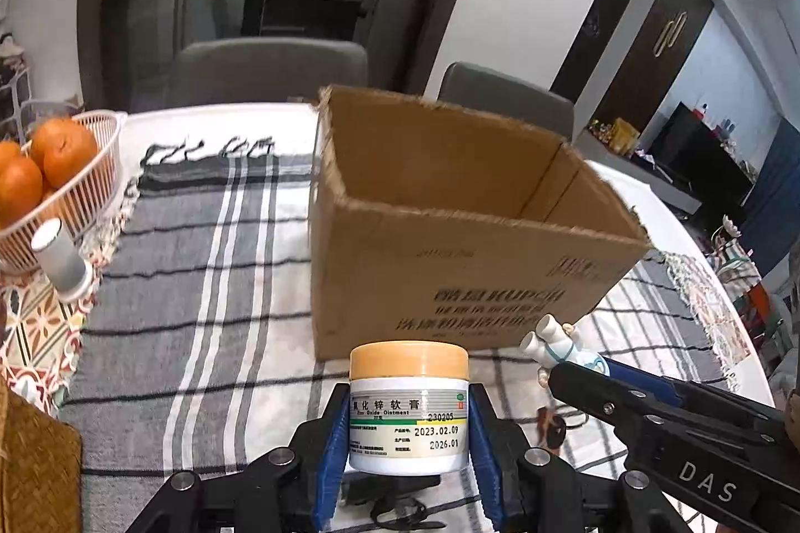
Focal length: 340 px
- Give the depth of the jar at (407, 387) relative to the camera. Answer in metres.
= 0.094
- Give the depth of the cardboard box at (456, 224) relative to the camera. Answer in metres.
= 0.154
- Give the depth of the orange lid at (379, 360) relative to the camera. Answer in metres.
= 0.098
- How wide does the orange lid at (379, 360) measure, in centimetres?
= 1.0
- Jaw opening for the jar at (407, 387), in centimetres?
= 3.5
